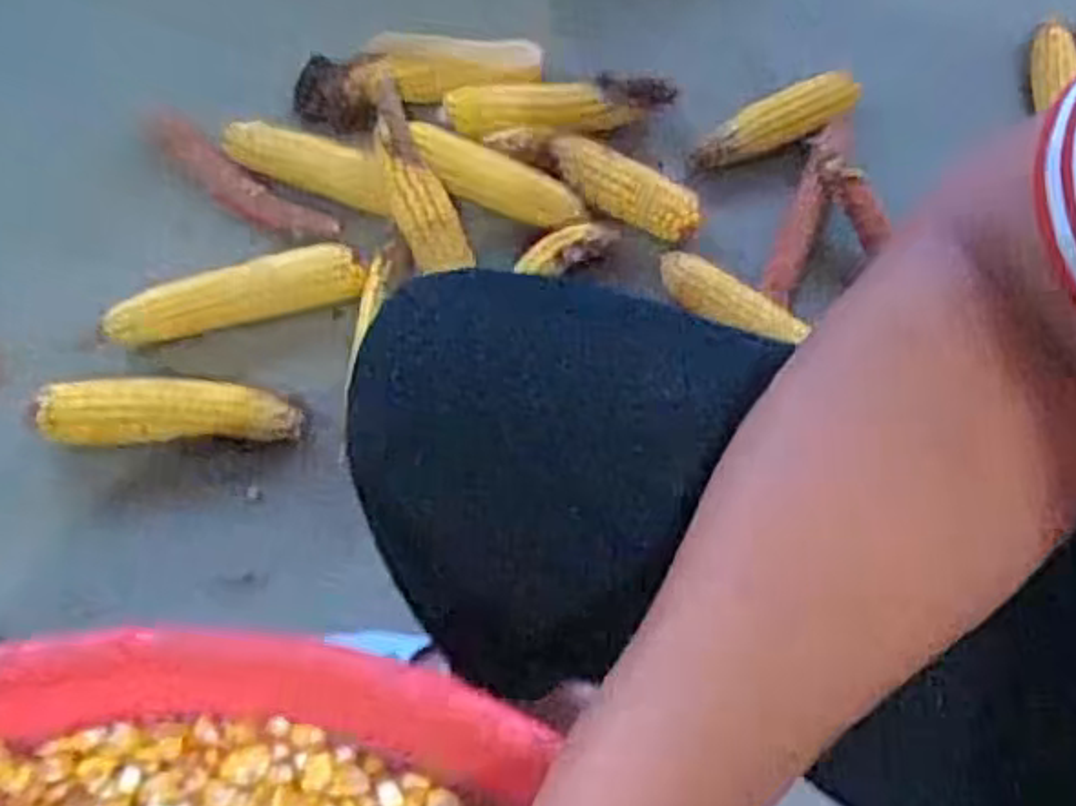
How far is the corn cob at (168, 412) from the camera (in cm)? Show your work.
Endpoints: (32, 412), (304, 412)
Actual span ~ 21.3 cm
Apparent span = 304 - 32 = 272 px
Focal length ~ 1020 px
Distance = focal length * actual span / apparent span = 1020 * 21.3 / 272 = 79.9 cm
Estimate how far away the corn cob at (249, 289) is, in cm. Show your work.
Endpoints: (99, 326), (365, 266)
Actual span ~ 22.7 cm
Apparent span = sqrt((365 - 99)**2 + (326 - 266)**2) = 273 px
Distance = focal length * actual span / apparent span = 1020 * 22.7 / 273 = 84.8 cm
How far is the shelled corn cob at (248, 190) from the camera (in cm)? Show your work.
Endpoints: (152, 117), (335, 239)
Actual span ~ 19.5 cm
Apparent span = sqrt((335 - 152)**2 + (239 - 117)**2) = 220 px
Distance = focal length * actual span / apparent span = 1020 * 19.5 / 220 = 90.4 cm
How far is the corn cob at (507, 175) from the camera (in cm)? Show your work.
Endpoints: (415, 145), (587, 218)
Actual span ~ 16.9 cm
Apparent span = sqrt((587 - 415)**2 + (218 - 145)**2) = 187 px
Distance = focal length * actual span / apparent span = 1020 * 16.9 / 187 = 92.2 cm
